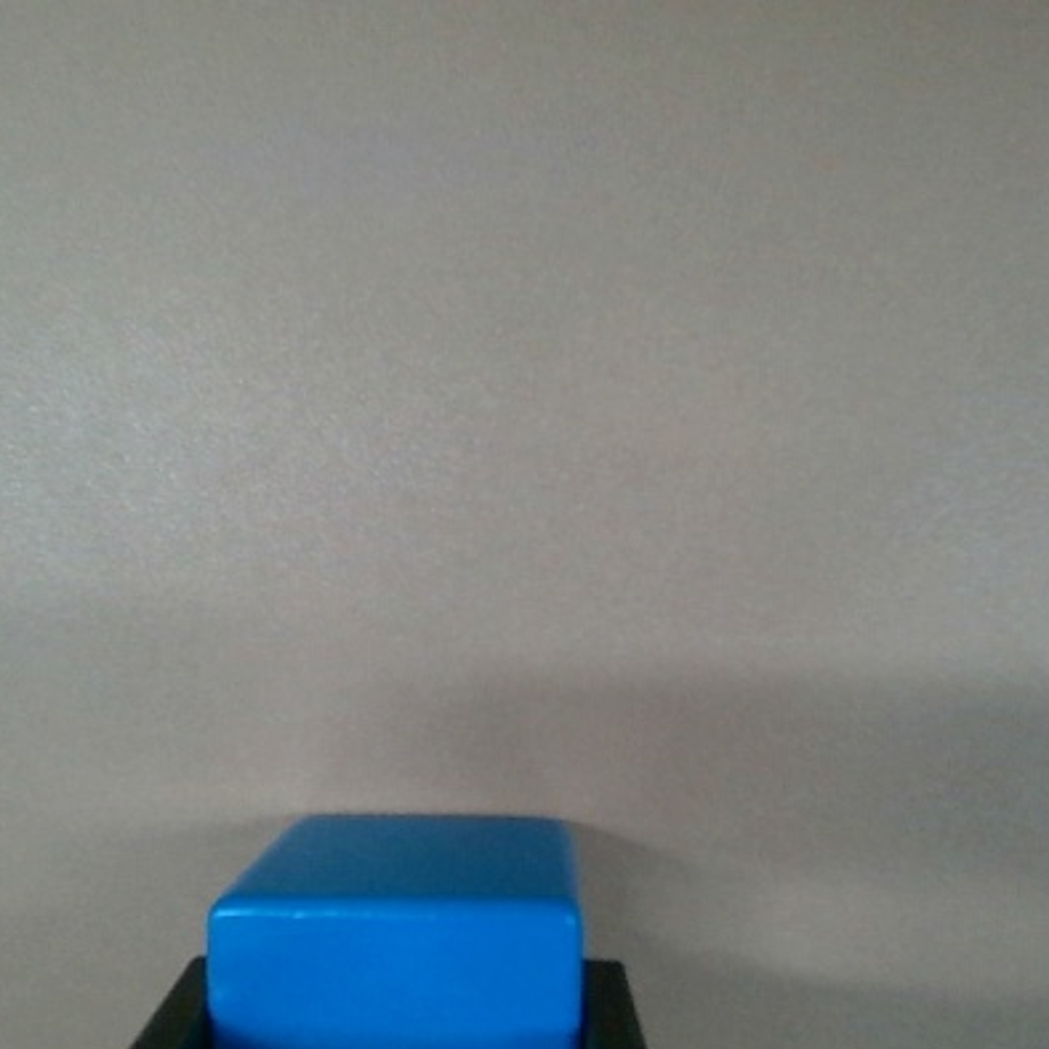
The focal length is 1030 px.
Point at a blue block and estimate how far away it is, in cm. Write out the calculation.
Location: (395, 957)
Edge pixels: (214, 1042), (576, 1042)
Span in pixels = 576 − 214 = 362 px
True span ≈ 4.8 cm
Depth = focal length × true span ÷ span in pixels = 1030 × 4.8 ÷ 362 = 13.7 cm
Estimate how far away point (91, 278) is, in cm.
17.9
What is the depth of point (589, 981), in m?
0.147
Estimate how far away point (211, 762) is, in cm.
18.2
